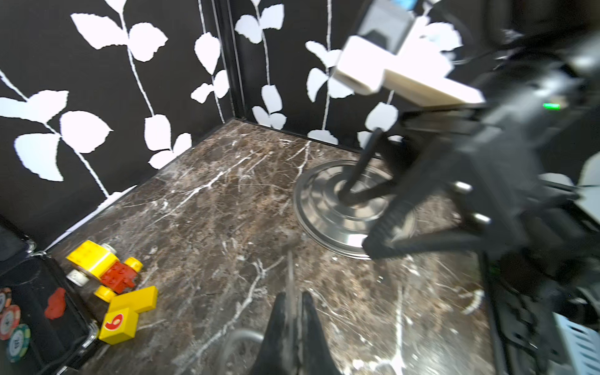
The surface at x=179, y=138 appears at a camera distance of 60.1 cm.
The surface at x=460, y=33 has a depth from the camera of 43.4 cm.
Comparing how far the surface at x=300, y=133 and the surface at x=108, y=175 are from the camera, the farther is the surface at x=300, y=133.
The real-world distance between the surface at x=545, y=354 and the surface at x=460, y=33 is approximately 52.1 cm.
